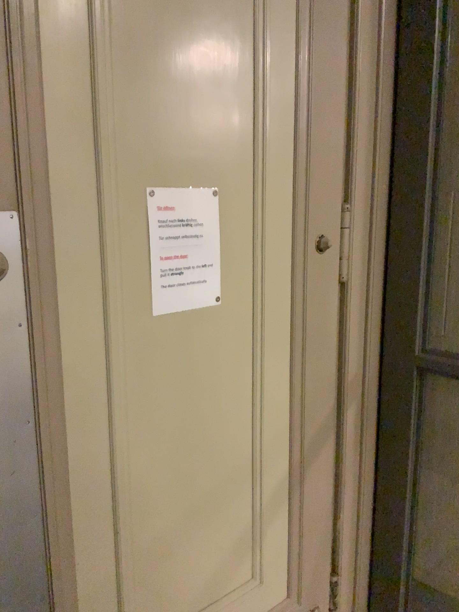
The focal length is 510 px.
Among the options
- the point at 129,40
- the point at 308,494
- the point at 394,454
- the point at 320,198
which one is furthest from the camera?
the point at 394,454

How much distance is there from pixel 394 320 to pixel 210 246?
780 millimetres

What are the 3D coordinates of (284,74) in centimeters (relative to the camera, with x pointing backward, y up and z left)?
(-135, 60, -15)

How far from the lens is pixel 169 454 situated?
128cm

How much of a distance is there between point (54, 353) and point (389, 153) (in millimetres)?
1229

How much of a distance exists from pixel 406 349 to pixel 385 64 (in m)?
0.92

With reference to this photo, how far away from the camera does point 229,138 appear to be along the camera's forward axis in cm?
128

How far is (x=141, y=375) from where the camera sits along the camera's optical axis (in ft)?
3.92

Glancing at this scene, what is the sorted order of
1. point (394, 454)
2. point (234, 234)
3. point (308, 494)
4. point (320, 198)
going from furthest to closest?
1. point (394, 454)
2. point (308, 494)
3. point (320, 198)
4. point (234, 234)

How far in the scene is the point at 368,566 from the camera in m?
1.88

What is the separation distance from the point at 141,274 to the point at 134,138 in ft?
0.98

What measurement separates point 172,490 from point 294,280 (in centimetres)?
65

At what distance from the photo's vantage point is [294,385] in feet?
4.94

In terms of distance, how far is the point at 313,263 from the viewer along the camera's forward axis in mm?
1518

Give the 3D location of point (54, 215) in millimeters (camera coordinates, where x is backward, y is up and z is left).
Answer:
(-1009, 167, 345)

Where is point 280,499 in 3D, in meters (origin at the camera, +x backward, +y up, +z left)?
(-1.56, -0.62, -0.16)

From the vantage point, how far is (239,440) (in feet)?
4.71

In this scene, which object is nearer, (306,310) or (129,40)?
(129,40)

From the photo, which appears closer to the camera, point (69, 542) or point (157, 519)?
point (69, 542)

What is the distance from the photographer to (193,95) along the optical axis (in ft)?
3.91

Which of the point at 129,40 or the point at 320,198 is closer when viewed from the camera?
the point at 129,40

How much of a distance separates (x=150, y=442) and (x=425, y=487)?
1212 mm

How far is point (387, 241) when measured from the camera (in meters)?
1.70
